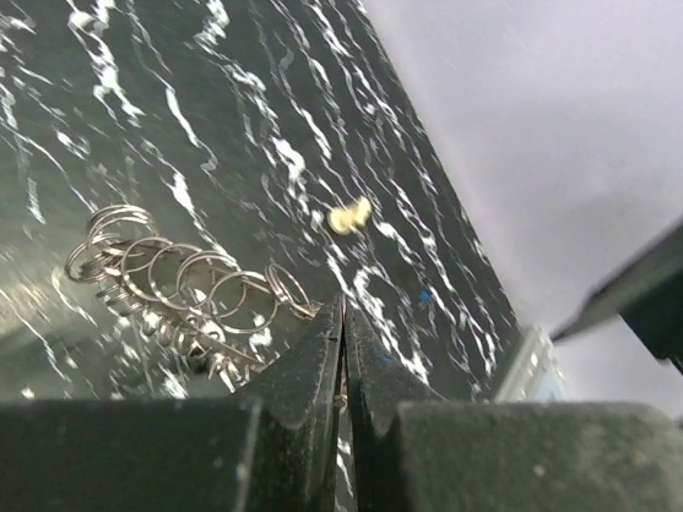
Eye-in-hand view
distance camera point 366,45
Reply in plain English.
Roughly 0.605 m.
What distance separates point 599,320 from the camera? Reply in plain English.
The camera is 0.267 m from point 599,320.
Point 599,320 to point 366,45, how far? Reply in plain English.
Approximately 0.467 m.
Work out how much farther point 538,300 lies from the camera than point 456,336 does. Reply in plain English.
About 0.124 m further away.
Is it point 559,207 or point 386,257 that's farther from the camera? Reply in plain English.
Point 559,207.
